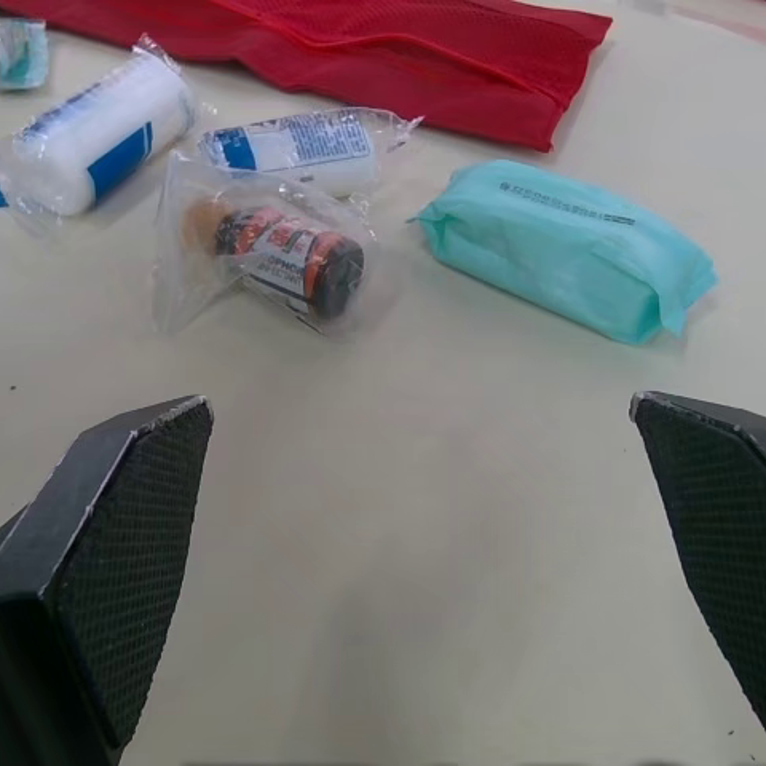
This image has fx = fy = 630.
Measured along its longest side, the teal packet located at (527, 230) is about 0.098 meters.
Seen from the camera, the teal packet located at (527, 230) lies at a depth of 0.217 meters.
